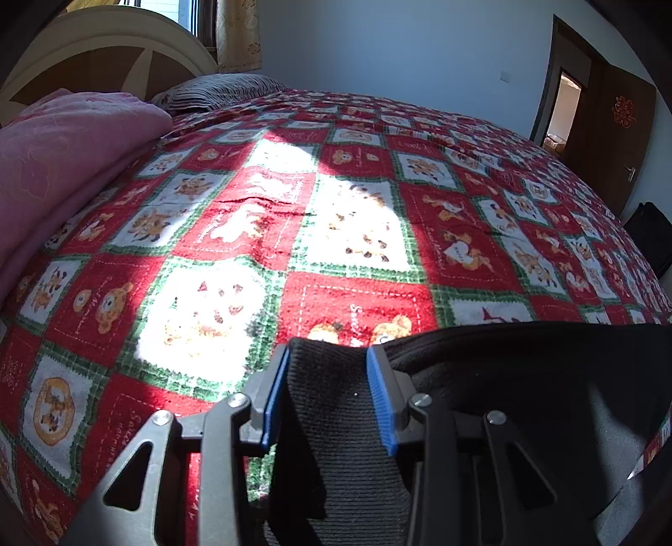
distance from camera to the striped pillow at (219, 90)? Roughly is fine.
24 inches from the camera.
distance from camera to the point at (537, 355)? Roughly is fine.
5 inches from the camera.
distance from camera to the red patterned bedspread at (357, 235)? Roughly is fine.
8 inches from the camera.
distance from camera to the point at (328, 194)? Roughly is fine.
9 inches from the camera.
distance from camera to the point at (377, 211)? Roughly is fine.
9 inches from the camera.
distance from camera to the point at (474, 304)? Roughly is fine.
6 inches from the camera.
